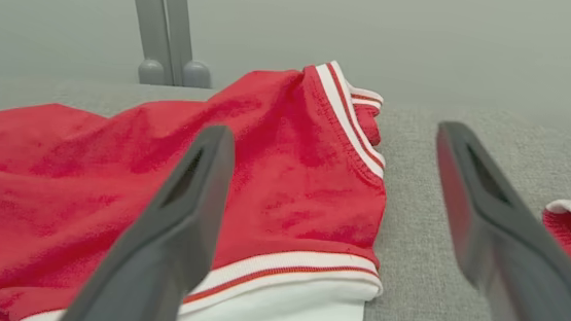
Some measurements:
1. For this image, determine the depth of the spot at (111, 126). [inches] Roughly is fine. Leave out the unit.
12
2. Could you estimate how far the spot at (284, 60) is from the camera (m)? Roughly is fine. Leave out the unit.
0.74
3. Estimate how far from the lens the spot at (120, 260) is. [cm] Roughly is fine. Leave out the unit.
8
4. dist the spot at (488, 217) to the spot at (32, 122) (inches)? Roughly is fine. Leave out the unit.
12
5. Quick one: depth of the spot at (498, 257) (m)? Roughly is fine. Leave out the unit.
0.08
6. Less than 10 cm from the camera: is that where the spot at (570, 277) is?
Yes.
